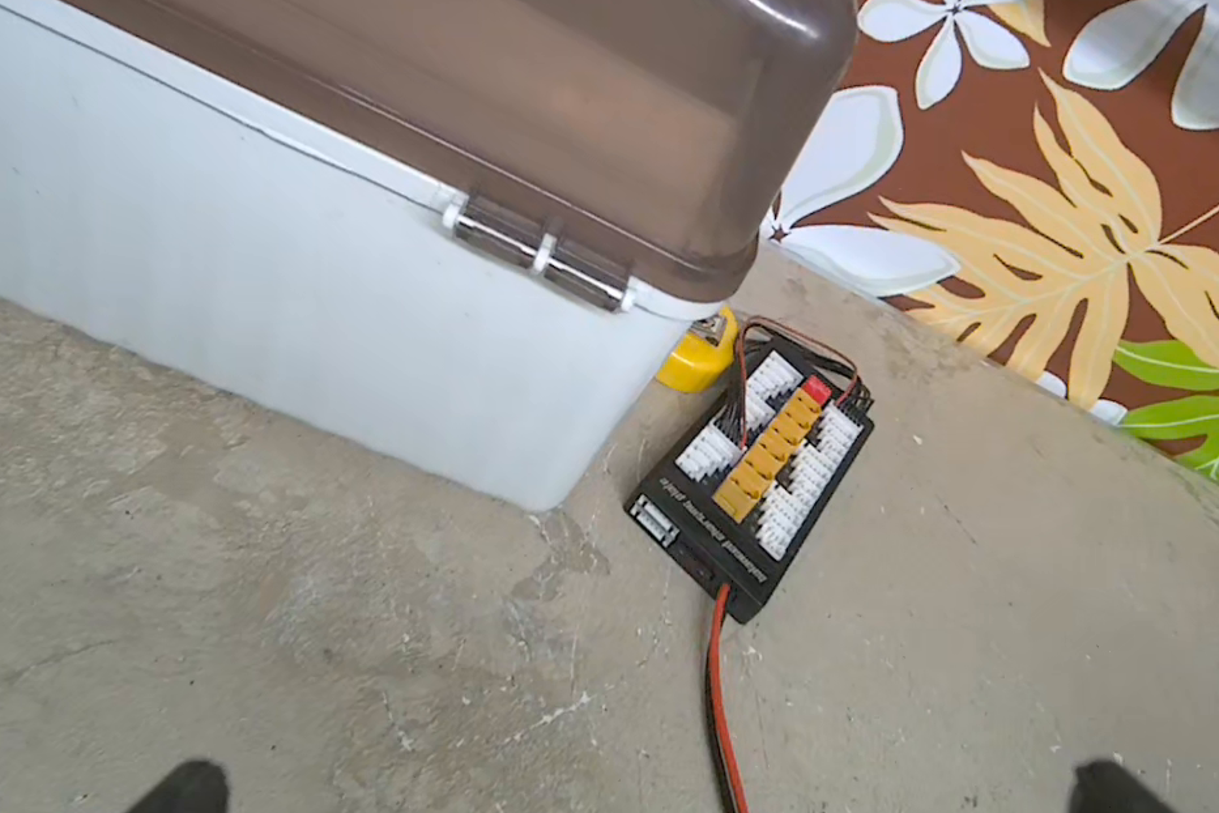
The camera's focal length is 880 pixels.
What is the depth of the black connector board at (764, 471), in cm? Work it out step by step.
Real size ≈ 6.6 cm
Opposite edges: (704, 417), (817, 519)
Size in the image = √((817 - 704)² + (519 - 417)²) = 152 px
Depth = focal length · real size / size in the image = 880 · 6.6 / 152 = 38.2 cm
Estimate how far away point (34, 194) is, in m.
0.264
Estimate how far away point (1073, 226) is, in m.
0.545
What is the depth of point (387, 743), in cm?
27.3
